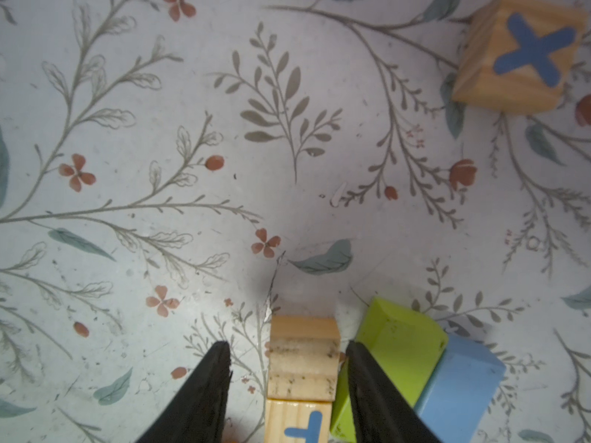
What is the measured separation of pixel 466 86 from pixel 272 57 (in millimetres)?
73

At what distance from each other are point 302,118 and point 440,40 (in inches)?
2.33

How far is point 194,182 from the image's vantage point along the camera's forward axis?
104mm

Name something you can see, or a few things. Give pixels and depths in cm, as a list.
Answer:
- green block (400,342): 10.6 cm

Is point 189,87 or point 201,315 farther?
point 201,315

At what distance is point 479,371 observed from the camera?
11.0cm

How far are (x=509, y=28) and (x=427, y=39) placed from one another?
0.02 m

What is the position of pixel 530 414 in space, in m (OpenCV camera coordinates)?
(0.122, 0.094, 0.133)

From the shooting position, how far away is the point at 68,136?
9.8cm

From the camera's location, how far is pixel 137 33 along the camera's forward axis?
92 millimetres

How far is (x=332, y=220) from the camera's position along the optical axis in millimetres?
109

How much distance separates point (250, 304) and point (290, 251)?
3.0 centimetres

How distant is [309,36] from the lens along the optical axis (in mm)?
94

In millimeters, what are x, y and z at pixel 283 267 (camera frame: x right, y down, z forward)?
(-5, 20, 113)

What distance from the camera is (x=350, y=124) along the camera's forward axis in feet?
0.33

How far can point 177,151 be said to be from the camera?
0.331ft

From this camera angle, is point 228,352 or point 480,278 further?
point 480,278
